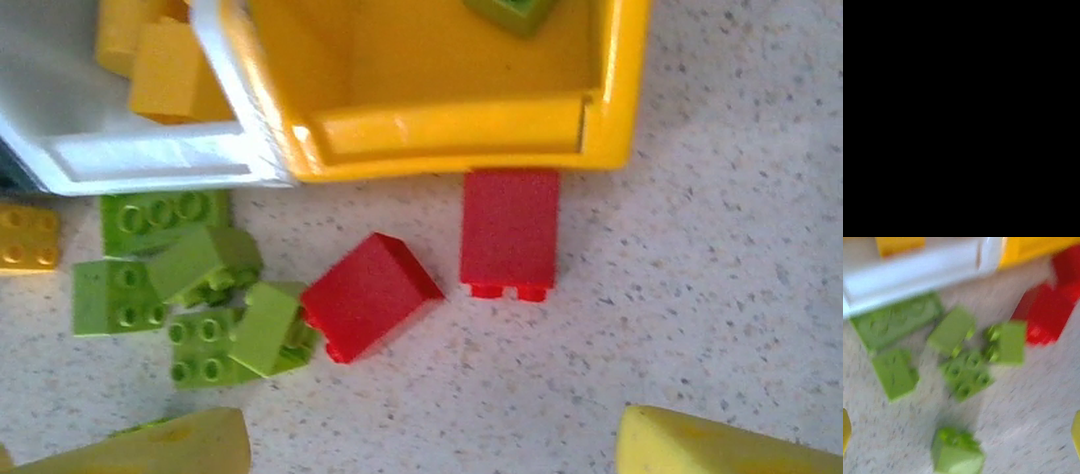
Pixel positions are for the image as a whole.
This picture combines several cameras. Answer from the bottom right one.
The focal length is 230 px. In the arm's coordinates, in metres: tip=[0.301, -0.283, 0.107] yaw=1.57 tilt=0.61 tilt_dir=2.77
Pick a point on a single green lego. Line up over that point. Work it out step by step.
Single green lego: at (957, 453)
Spot straight below the gripper: (932, 389)
Gap right in the picture: about 0.013 m
Gap up in the picture: about -0.038 m
Picture right, in the arm's axes = (cos(yaw), sin(yaw)) = (cos(1.57), sin(1.57)) = (0.001, 1.000)
Picture up, in the arm's axes = (-sin(yaw), cos(yaw)) = (-1.000, 0.001)
Move = gap right * picture right + gap up * picture up = 0.013 * (0.001, 1.000) + (-0.038) * (-1.000, 0.001) = (0.038, 0.013) m
Goal = tip + move = (0.301, -0.283) + (0.038, 0.013) = (0.339, -0.270) m
Distance to move = sqrt(0.038^2 + 0.013^2) = 0.040 m
Lined up before moving (within 0.02 m)? 0.040 >= 0.02, so no
